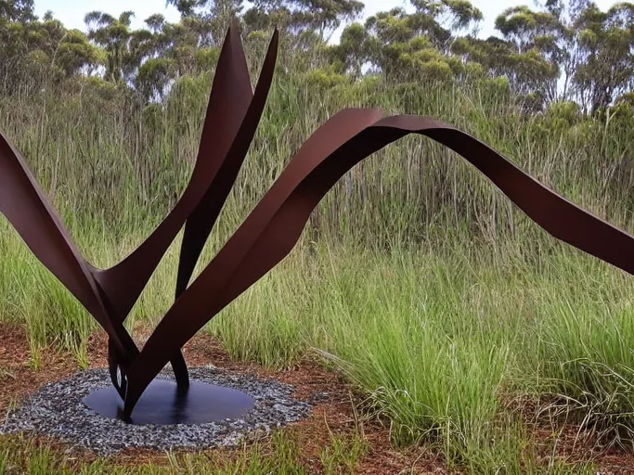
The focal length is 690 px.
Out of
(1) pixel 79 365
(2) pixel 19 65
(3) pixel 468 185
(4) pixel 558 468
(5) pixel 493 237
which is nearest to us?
(4) pixel 558 468

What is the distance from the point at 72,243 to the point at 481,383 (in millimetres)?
1343

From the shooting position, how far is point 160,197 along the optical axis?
609cm

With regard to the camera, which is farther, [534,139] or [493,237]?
[534,139]

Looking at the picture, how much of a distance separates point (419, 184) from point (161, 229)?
336 centimetres

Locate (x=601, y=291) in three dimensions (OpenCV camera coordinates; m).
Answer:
(1.47, 0.28, 3.57)

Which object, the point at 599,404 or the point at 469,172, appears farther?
the point at 469,172

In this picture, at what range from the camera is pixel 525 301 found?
3367mm

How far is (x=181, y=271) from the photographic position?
7.86 feet

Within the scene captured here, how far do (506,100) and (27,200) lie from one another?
235 inches

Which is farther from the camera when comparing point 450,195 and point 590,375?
point 450,195

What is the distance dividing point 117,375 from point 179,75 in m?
5.44

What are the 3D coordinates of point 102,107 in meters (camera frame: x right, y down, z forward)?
(-2.32, -1.41, 7.50)

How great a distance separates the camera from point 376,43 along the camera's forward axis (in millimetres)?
13540

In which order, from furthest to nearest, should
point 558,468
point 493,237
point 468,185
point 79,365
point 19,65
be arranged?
point 19,65, point 468,185, point 493,237, point 79,365, point 558,468

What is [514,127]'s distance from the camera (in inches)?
224

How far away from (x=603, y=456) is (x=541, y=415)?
292 mm

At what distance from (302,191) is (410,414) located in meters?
0.84

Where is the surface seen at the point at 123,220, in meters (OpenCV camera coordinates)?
(-1.46, -0.13, 5.23)

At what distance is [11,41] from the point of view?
542 inches

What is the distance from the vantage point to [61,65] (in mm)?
16012

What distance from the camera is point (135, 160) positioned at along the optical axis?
631 centimetres

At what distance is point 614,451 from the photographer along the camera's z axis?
2.25m
